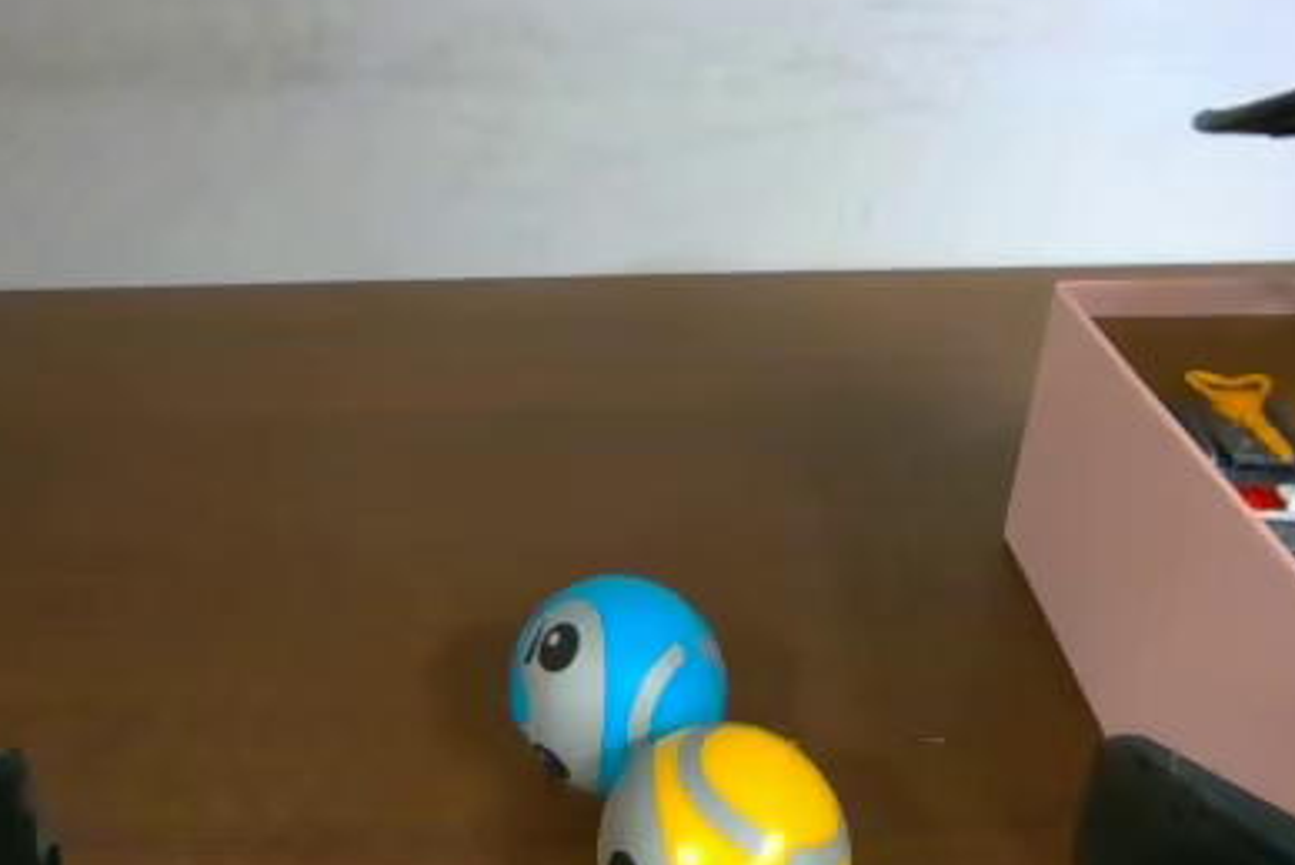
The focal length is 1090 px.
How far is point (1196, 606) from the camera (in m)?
0.27
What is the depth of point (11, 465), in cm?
46.9
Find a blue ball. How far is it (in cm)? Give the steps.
Pixel: (619, 669)
Edges: (521, 731), (699, 619)
Apparent size = sqrt((699 - 521)^2 + (731 - 619)^2) = 210 px
Real size: about 5.6 cm
Distance = focal length * real size / apparent size = 1090 * 5.6 / 210 = 29.1 cm
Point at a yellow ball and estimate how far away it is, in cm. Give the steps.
Pixel: (722, 819)
Edges: (599, 858), (849, 858)
Apparent size = 849 - 599 = 250 px
Real size: about 5.6 cm
Distance = focal length * real size / apparent size = 1090 * 5.6 / 250 = 24.4 cm
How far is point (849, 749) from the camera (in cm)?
31.8
